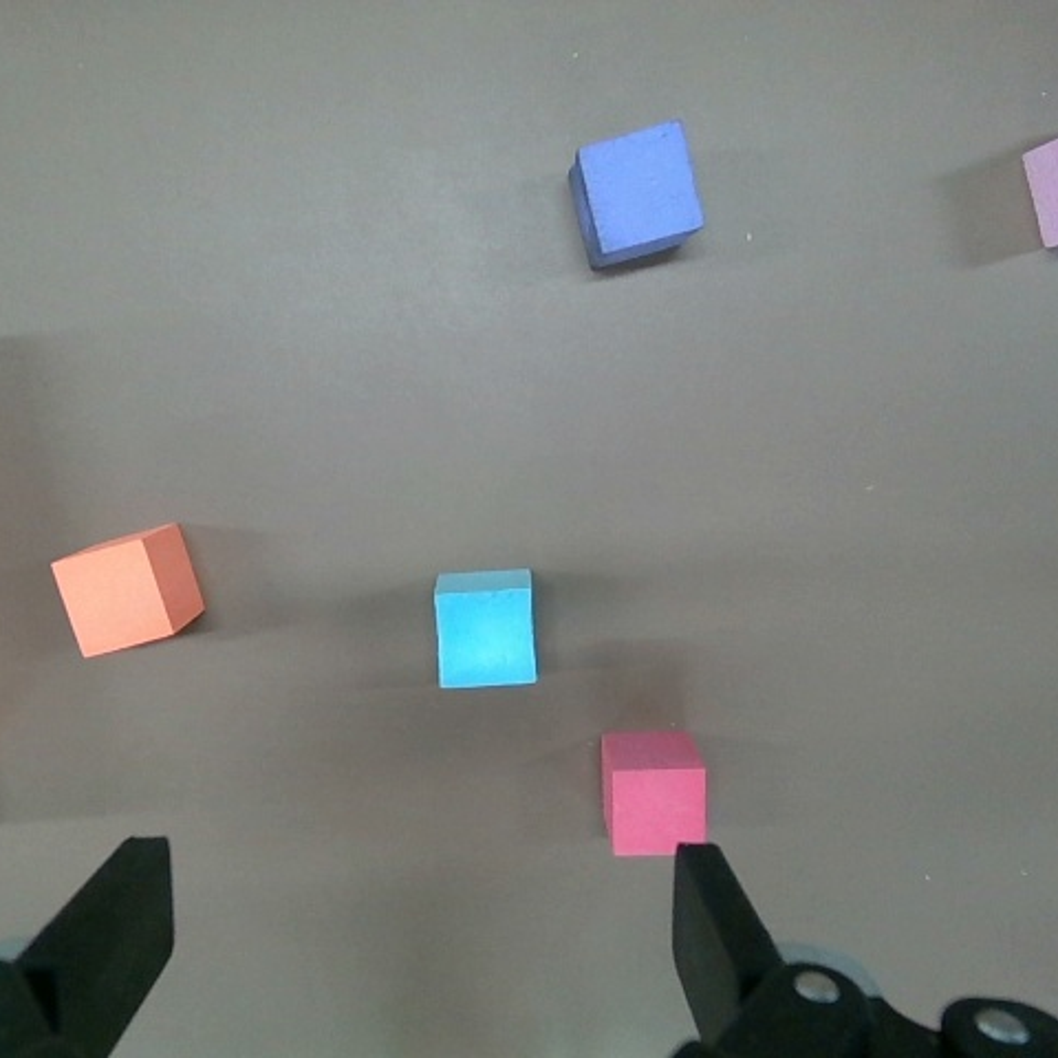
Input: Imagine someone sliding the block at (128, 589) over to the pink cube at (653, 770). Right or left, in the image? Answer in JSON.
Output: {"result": "right"}
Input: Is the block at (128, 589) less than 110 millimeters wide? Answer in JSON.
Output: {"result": true}
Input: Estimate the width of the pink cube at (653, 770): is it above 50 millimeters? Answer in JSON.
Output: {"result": true}
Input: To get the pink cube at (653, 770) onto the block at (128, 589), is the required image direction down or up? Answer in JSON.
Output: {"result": "up"}
